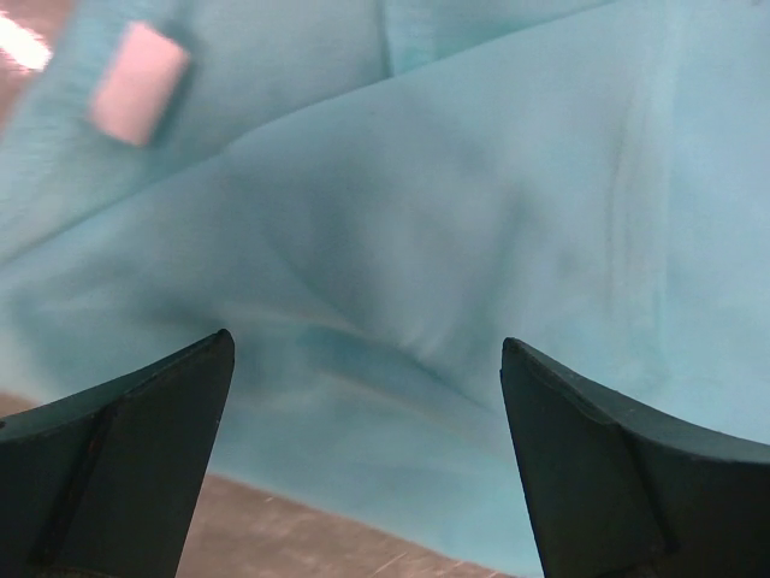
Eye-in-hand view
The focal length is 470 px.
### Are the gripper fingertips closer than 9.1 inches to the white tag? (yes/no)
Yes

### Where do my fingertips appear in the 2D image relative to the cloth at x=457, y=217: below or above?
Below

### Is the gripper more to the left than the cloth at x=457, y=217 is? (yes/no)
Yes

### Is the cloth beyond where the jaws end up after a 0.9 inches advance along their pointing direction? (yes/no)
Yes

